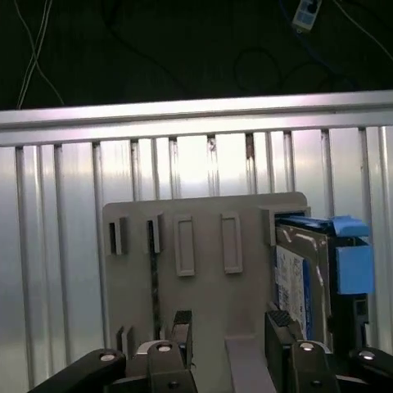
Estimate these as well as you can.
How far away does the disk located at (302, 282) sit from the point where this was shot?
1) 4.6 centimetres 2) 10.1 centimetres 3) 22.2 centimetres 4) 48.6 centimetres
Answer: 3) 22.2 centimetres
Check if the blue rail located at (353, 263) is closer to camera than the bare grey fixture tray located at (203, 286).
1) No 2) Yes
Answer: 2) Yes
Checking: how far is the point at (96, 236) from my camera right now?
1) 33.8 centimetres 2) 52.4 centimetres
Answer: 1) 33.8 centimetres
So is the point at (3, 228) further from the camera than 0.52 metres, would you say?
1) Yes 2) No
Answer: 2) No
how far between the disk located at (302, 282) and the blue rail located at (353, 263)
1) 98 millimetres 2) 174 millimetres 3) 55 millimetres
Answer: 3) 55 millimetres
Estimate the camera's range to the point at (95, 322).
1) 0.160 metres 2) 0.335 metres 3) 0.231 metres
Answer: 2) 0.335 metres
